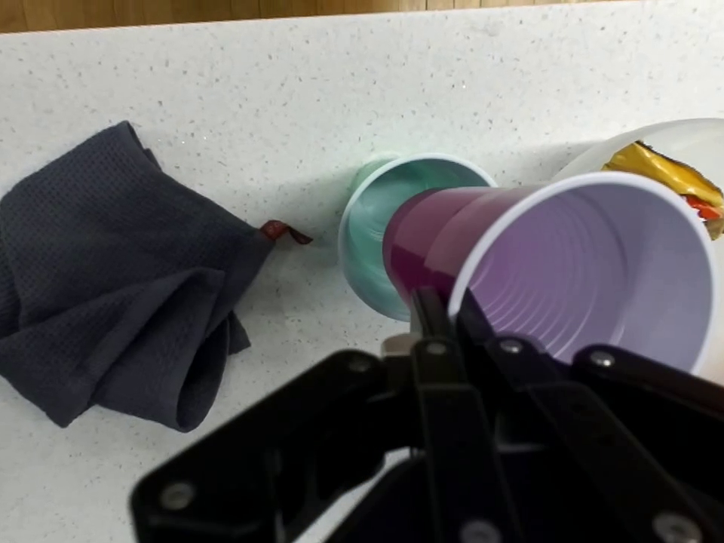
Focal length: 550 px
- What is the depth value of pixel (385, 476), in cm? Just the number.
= 9.2
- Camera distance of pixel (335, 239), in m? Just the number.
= 0.405
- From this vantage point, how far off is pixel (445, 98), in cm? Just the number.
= 38.3
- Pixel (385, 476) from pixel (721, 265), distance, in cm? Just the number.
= 40.8
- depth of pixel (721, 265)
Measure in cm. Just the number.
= 40.9
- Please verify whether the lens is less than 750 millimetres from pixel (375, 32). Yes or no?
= Yes
